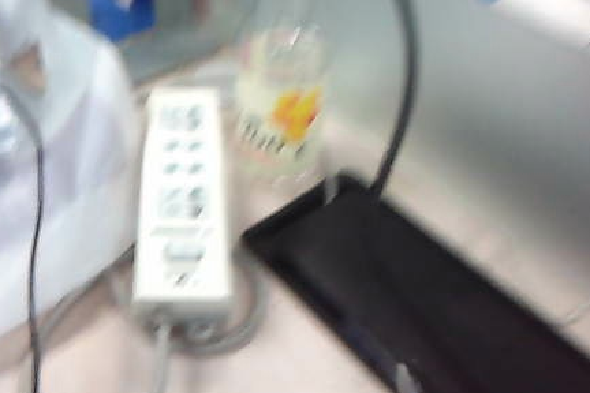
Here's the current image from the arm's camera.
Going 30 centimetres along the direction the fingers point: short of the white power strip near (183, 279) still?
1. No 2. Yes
1
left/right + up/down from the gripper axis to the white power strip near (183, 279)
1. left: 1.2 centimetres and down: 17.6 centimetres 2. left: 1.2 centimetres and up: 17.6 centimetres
1
